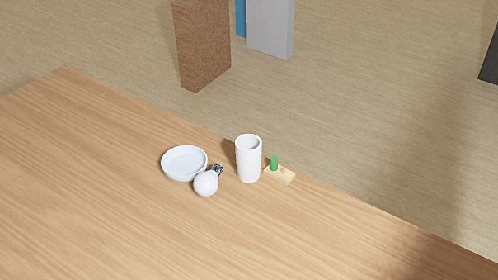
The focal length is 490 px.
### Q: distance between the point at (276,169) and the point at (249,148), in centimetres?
8.0

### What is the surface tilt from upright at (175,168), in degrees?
90

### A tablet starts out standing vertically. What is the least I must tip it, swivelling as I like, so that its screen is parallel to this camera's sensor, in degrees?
41

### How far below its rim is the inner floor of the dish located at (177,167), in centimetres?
2.2

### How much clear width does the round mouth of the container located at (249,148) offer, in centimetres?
4.9

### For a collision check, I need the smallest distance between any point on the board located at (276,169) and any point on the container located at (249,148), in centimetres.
0.8

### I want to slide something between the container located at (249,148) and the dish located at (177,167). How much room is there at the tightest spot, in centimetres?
6.9

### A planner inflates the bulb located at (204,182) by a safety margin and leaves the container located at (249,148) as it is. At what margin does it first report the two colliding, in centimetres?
3.0

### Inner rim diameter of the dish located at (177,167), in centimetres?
9.9

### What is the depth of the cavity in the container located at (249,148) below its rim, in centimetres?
9.5

